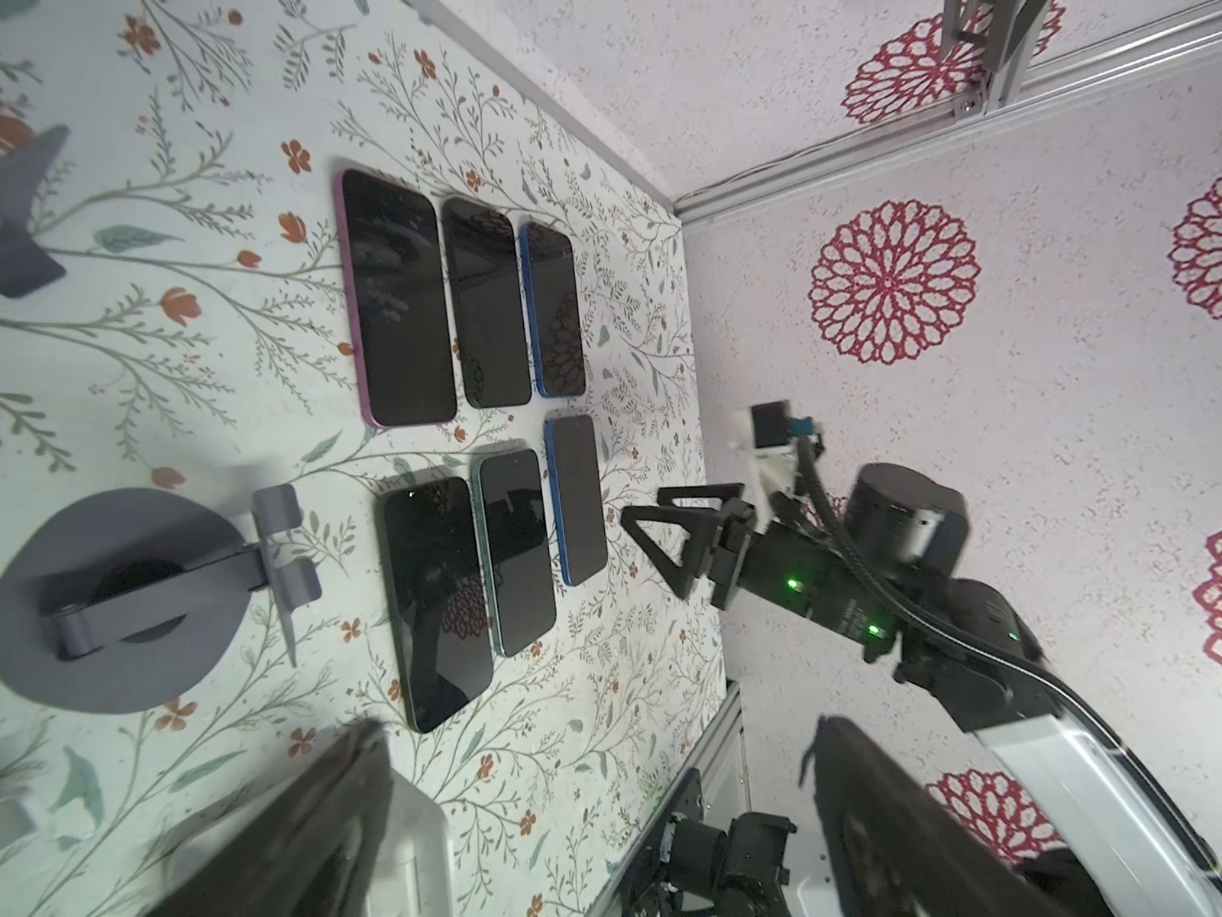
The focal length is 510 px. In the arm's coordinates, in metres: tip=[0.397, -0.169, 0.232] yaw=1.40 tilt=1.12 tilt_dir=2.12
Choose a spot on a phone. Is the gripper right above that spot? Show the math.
Phone: at (389, 221)
Going straight down, the gripper lands at: (142, 642)
Offset right in the picture: about 0.094 m
Offset up in the picture: about 0.228 m
Picture right, in the arm's axes = (cos(yaw), sin(yaw)) = (cos(1.40), sin(1.40)) = (0.170, 0.985)
Picture up, in the arm's axes = (-sin(yaw), cos(yaw)) = (-0.985, 0.170)
Move = offset right * picture right + offset up * picture up = 0.094 * (0.170, 0.985) + 0.228 * (-0.985, 0.170) = (-0.209, 0.131) m
New position = tip + move = (0.397, -0.169) + (-0.209, 0.131) = (0.188, -0.038) m
Length of the move = sqrt((-0.209)^2 + 0.131^2) = 0.247 m
Lined up (within 0.02 m)? 0.247 >= 0.02, so no
